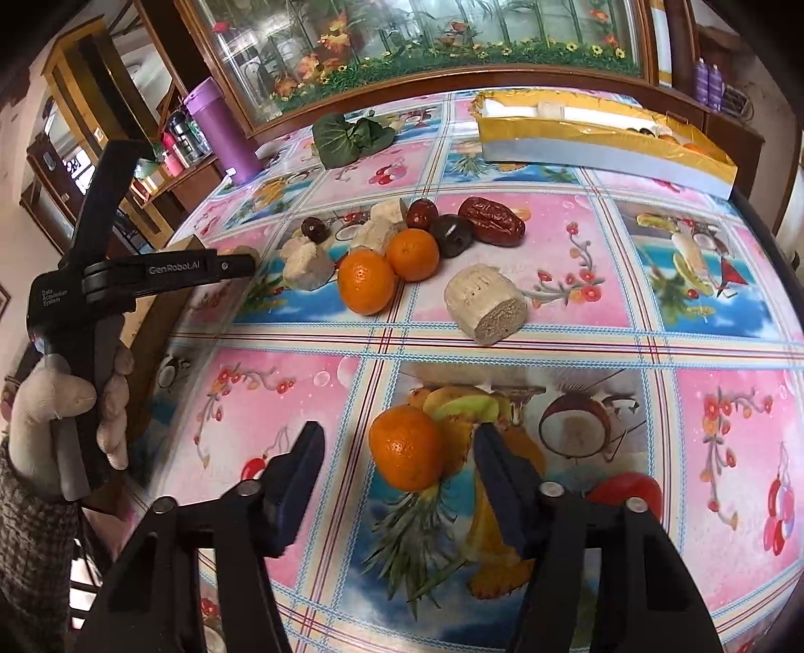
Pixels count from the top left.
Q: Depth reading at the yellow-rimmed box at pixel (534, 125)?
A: 19.4 cm
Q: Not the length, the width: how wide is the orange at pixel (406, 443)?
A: 2.7 cm
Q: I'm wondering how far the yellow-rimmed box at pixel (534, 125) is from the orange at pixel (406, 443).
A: 26.5 cm
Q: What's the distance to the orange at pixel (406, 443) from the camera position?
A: 10.5 cm
